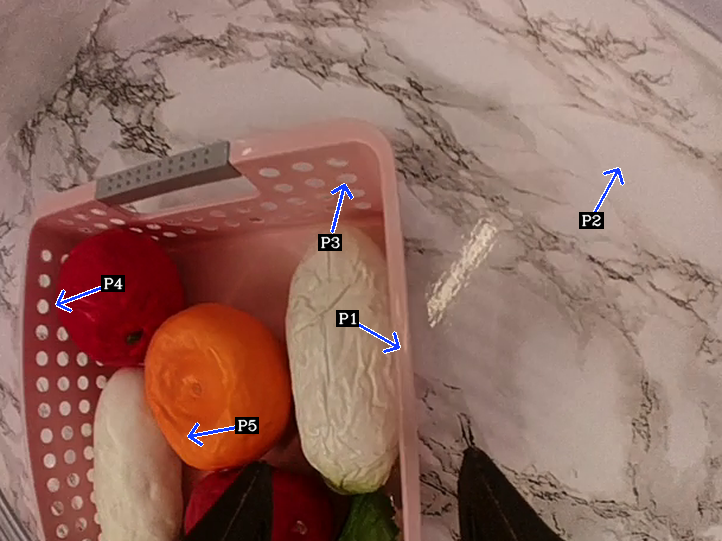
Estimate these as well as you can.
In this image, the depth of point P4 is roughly eighteen centimetres.
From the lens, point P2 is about twenty centimetres away.
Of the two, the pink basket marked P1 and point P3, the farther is point P3.
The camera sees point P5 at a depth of seventeen centimetres.
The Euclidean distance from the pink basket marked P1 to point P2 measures eighteen centimetres.
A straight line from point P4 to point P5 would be eleven centimetres long.
